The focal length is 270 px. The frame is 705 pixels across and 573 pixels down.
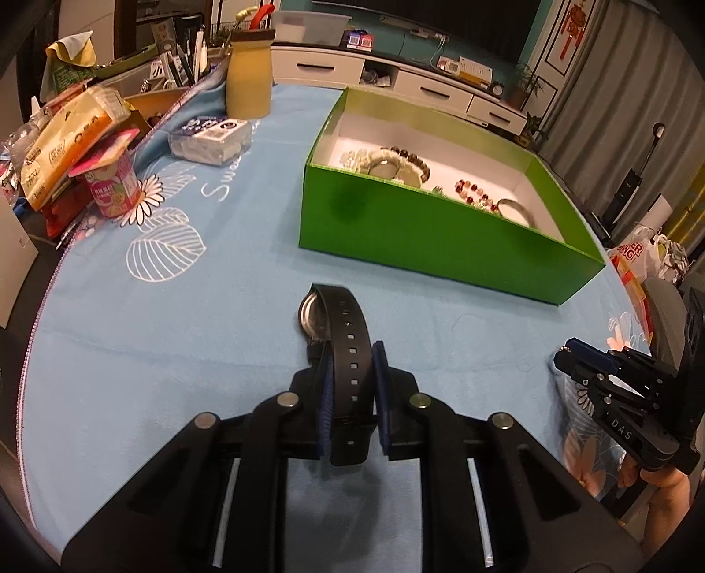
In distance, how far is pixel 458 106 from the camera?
1.587 m

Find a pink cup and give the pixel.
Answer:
[113,183]

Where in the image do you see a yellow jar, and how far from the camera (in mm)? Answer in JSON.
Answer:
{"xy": [248, 86], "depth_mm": 279}

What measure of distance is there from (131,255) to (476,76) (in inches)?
96.35

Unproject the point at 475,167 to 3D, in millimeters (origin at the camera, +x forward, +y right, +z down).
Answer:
(325, 170, -155)

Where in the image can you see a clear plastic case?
(209, 139)

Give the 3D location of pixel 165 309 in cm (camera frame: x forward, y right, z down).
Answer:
(14.9, -12.5, 2.0)

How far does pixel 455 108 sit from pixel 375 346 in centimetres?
211.0

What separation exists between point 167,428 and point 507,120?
8.173 feet

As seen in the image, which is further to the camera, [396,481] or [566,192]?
[566,192]

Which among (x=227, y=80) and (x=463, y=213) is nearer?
(x=463, y=213)

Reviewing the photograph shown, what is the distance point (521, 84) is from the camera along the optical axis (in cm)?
152.8

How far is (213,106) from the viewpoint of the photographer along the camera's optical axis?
0.900 feet

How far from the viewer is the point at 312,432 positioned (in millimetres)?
68

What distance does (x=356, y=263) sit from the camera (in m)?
0.203

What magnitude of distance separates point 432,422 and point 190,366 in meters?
0.137

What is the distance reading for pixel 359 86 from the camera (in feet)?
4.781

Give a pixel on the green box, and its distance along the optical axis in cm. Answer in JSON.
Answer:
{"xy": [422, 238], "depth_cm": 17.9}

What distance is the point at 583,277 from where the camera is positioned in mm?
187

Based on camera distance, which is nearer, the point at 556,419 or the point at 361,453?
the point at 361,453

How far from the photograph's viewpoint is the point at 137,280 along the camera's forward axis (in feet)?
0.504

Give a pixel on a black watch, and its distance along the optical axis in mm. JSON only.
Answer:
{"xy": [339, 334], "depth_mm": 119}
